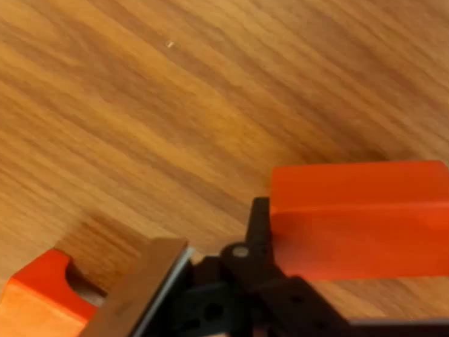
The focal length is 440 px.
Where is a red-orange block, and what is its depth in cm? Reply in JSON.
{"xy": [368, 218], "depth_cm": 13.5}
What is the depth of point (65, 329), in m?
0.169
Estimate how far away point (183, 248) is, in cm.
11.7
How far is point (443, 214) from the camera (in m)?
0.134
